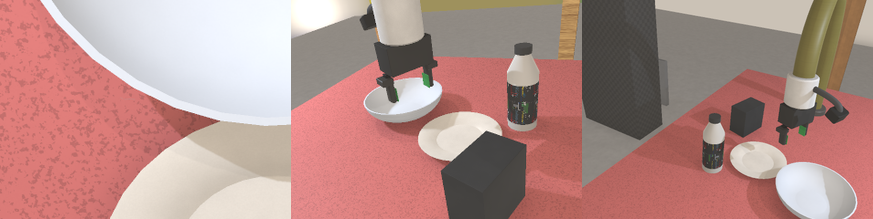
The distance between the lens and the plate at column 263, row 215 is 9.3 inches.
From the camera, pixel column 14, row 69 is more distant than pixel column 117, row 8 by 1.4 inches.
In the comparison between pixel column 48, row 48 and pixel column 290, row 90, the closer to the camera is pixel column 290, row 90.
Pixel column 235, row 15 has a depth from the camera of 7.9 inches.
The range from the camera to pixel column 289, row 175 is 9.0 inches.
